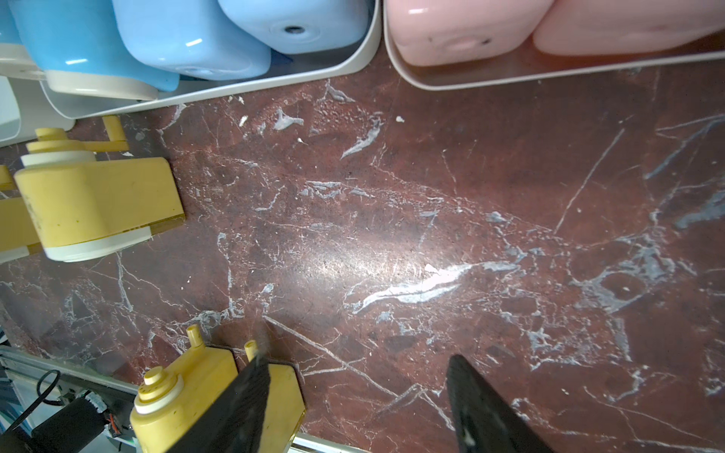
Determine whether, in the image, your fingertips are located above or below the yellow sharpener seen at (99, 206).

below

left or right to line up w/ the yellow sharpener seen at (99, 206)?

left

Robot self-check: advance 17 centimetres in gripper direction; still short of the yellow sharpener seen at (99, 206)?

no

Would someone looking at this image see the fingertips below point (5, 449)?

no

